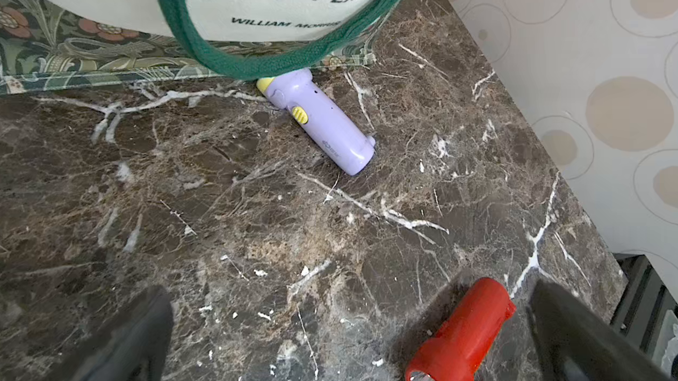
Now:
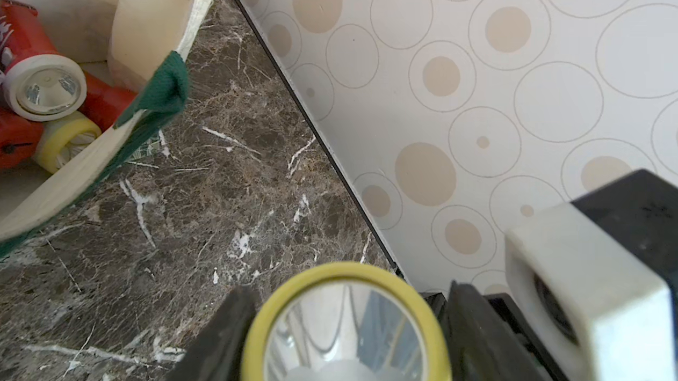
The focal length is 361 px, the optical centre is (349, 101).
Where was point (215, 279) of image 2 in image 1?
[421, 168]
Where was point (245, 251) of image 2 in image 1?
[443, 154]
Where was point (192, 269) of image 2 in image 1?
[402, 154]
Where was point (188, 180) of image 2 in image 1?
[392, 84]
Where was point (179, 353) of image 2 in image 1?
[400, 217]
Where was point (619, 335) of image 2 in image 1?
out of view
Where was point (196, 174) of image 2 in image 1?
[398, 80]
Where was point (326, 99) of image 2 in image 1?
[501, 39]
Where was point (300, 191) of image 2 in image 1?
[485, 115]
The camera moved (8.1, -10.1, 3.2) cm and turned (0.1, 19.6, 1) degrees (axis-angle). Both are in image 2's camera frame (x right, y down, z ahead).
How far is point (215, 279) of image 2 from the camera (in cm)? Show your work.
In image 1: (421, 168)
Lens distortion: small, but non-square pixels can throw off triangulation
Depth by eye: about 37.2 cm
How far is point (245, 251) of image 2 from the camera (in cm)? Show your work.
In image 1: (443, 154)
Lens distortion: small, but non-square pixels can throw off triangulation
Depth by eye: about 41.1 cm
